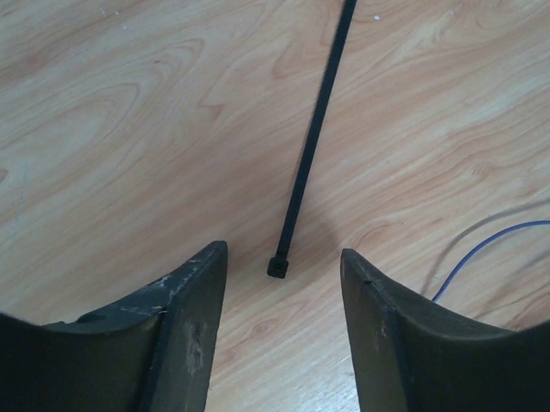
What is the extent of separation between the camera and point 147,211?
149mm

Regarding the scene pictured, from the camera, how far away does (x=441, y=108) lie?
6.11 inches

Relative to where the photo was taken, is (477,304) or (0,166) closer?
(0,166)

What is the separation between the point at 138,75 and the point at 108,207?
0.055 metres

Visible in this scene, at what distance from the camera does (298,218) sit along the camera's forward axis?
154 mm

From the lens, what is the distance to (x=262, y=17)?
14.6 cm

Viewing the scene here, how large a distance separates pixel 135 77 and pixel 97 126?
0.082ft

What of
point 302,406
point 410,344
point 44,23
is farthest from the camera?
point 302,406

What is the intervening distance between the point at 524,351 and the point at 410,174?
125 millimetres

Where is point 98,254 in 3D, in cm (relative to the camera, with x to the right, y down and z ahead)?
(-7.3, 2.0, 14.8)

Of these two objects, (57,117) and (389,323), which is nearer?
(389,323)

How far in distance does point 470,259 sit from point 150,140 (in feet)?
0.495

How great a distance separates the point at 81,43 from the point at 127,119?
34 mm

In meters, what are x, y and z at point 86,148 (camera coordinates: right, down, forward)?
(-0.076, -0.023, 0.145)

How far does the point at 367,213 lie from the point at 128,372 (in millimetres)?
119

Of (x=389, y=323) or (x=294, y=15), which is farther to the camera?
(x=294, y=15)

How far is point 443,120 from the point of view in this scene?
0.156 meters

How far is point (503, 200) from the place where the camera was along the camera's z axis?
161 millimetres

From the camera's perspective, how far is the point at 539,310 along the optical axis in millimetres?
166

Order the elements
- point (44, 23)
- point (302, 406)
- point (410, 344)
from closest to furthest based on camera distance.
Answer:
point (410, 344), point (44, 23), point (302, 406)

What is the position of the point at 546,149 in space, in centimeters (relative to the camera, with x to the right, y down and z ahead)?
(12.6, -2.6, 16.0)

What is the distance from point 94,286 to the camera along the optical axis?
0.490 ft

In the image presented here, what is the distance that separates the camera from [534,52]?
0.513 feet
